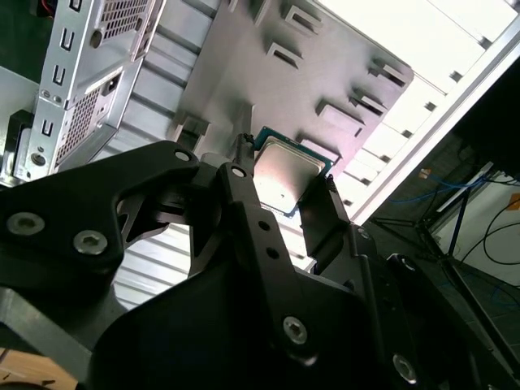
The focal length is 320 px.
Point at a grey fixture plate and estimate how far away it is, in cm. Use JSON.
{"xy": [280, 62], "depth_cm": 34.1}
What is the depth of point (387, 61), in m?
0.342
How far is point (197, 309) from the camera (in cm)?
6.8
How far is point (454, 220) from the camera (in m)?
1.357
